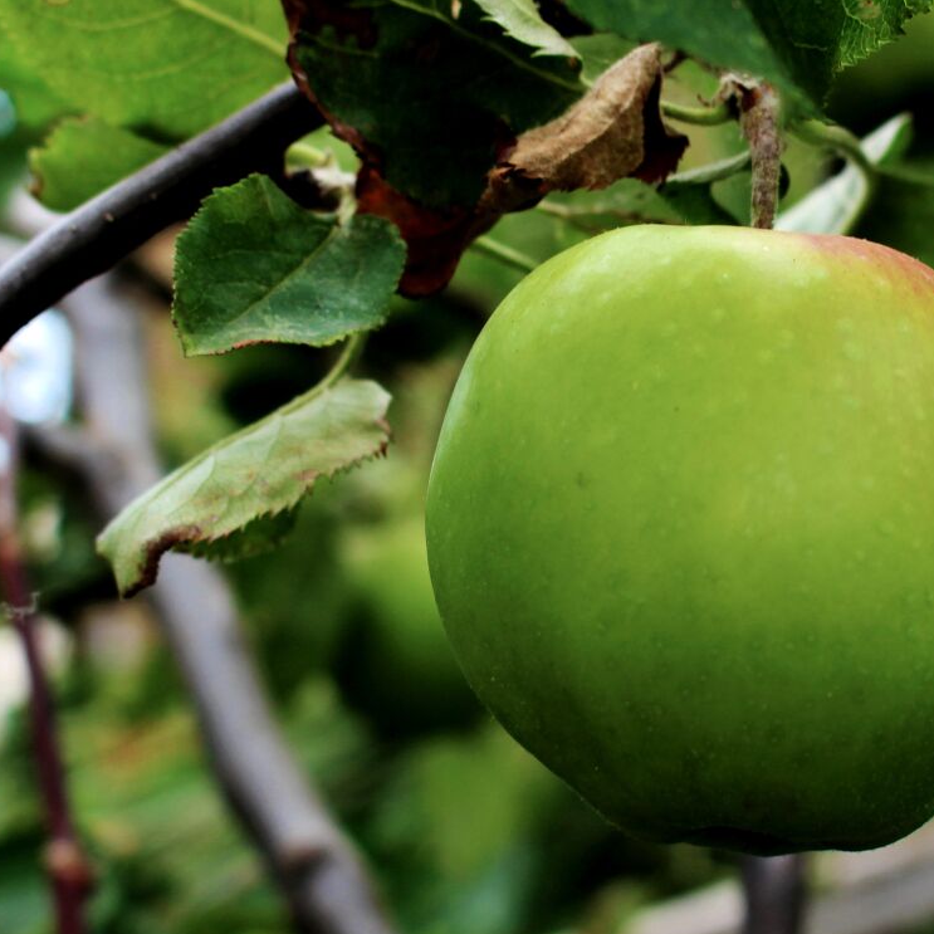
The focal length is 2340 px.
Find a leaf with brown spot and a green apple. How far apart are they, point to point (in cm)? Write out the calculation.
Leaf with brown spot: at (248, 483), depth ≈ 28.1 cm
Green apple: at (742, 533), depth ≈ 26.8 cm
Gap in the image plane ≈ 6.0 cm
Depth gap = 28.1 − 26.8 = 1.3 cm
Total distance = √(gap in the image plane² + depth gap²) = √(6.0² + 1.3²) = 6.1 cm
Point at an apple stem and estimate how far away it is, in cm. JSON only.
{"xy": [762, 148], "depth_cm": 29.4}
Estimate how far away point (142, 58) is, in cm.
32.6
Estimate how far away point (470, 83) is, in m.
0.291
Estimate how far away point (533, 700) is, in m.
0.279
